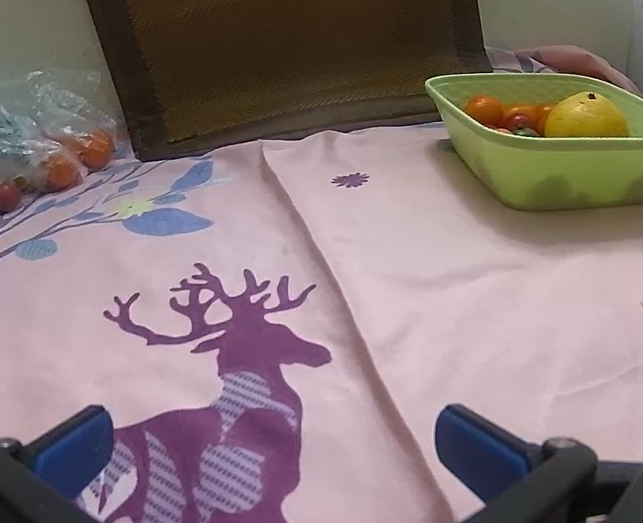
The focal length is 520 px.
Judging by depth only, is the green plastic basket at 608,162 nearer to the viewer than the spot at 606,25? yes
Judging by depth only, is the spot at 339,343 nearer to the viewer than the spot at 249,197? yes
Judging by depth only, is the spot at 137,155 nearer to the viewer than the yellow lemon-like fruit at 586,117? no
Judging by depth only, is the spot at 396,198 nearer to the viewer than the spot at 35,296? no
What's the depth to the spot at 70,383? 21.0 cm
